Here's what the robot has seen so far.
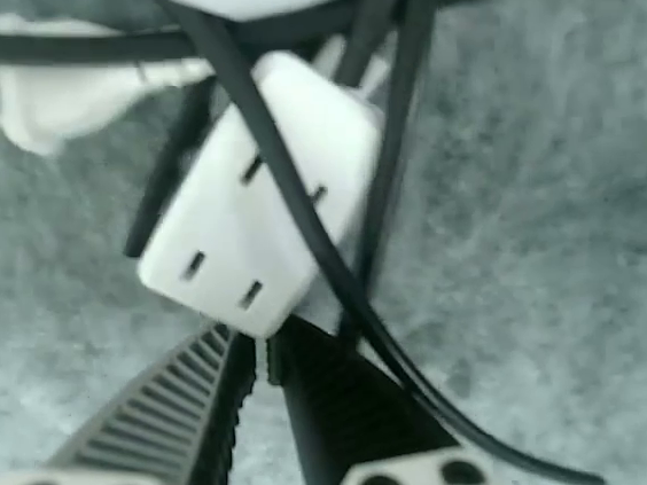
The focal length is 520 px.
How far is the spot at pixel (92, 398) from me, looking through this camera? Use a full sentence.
The spot at pixel (92, 398) sits 13.5 cm from the camera.
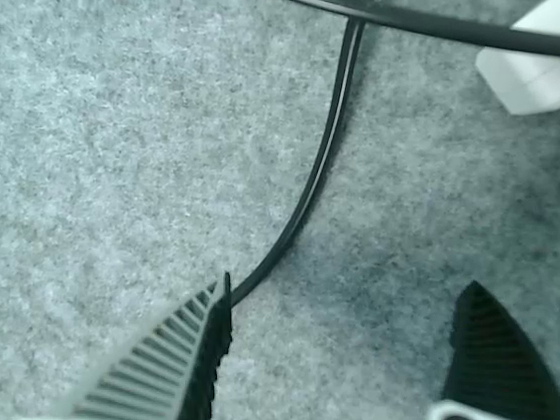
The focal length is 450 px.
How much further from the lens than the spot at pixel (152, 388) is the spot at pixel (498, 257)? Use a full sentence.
Depth-wise, the spot at pixel (498, 257) exceeds the spot at pixel (152, 388) by 7.2 cm.
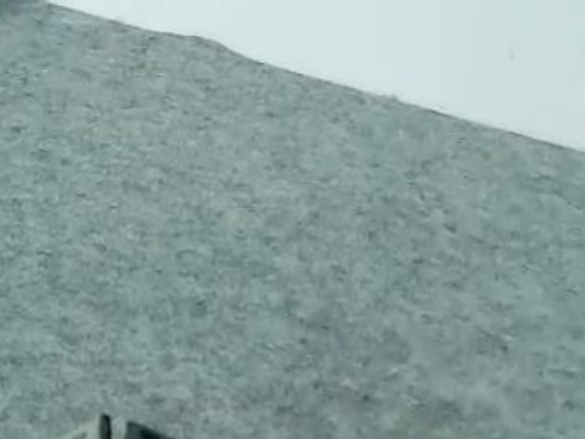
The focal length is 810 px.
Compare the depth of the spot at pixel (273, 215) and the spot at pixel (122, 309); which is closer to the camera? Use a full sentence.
Of the spot at pixel (273, 215) and the spot at pixel (122, 309), the shallower in depth is the spot at pixel (122, 309).
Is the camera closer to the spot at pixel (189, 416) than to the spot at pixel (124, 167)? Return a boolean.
true
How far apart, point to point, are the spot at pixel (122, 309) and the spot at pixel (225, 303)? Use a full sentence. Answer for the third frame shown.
From the spot at pixel (122, 309) to the spot at pixel (225, 303) it is 4.0 cm.
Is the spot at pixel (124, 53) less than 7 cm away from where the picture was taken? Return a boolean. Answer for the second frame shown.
false
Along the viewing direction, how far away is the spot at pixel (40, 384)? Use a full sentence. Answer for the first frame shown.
The spot at pixel (40, 384) has a depth from the camera of 13.2 cm.
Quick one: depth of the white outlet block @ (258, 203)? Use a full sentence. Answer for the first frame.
Along the camera's viewing axis, the white outlet block @ (258, 203) is 8.8 cm out.
